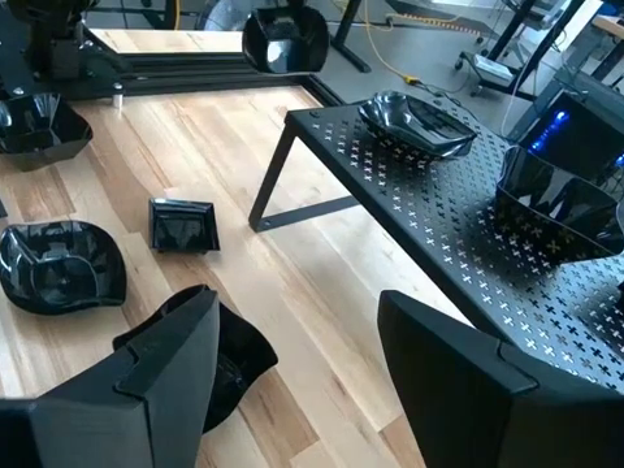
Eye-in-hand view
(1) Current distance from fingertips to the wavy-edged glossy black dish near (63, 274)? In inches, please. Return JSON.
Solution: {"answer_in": 11.1}
